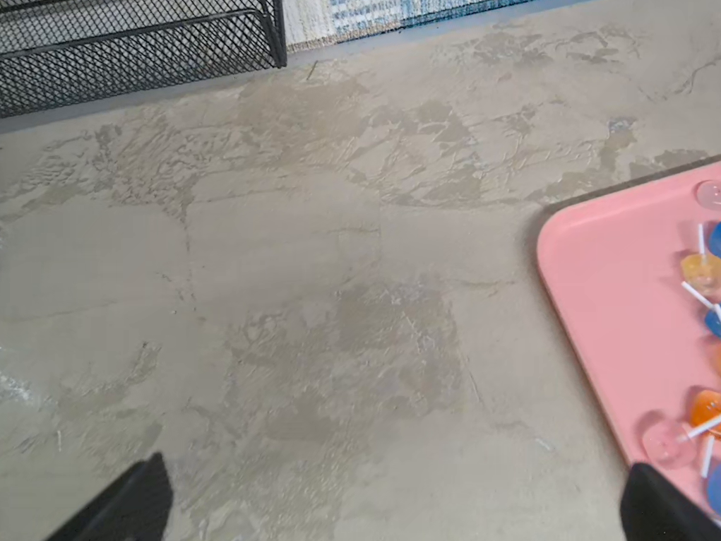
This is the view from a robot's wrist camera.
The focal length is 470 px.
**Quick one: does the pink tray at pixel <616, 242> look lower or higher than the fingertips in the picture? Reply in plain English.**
The pink tray at pixel <616, 242> is higher in the picture.

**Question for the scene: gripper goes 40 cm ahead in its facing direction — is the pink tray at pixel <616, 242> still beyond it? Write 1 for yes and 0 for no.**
0

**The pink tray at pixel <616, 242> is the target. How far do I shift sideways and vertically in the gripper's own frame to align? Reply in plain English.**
To center the pink tray at pixel <616, 242> on the tool axis, the gripper moves 143 mm to the right and 62 mm down.

